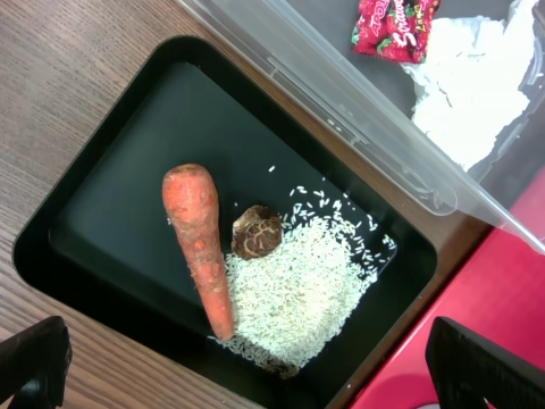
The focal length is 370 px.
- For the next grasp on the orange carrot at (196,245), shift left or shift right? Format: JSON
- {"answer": "left"}
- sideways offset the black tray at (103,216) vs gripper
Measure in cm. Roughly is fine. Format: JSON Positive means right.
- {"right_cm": -11}
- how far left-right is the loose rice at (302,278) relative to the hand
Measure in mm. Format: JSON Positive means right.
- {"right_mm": 44}
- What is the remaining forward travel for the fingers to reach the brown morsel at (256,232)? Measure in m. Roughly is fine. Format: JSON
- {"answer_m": 0.17}
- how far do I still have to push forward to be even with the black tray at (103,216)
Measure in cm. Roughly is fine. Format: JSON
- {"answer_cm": 17}
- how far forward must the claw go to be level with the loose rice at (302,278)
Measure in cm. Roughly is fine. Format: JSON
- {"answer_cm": 19}
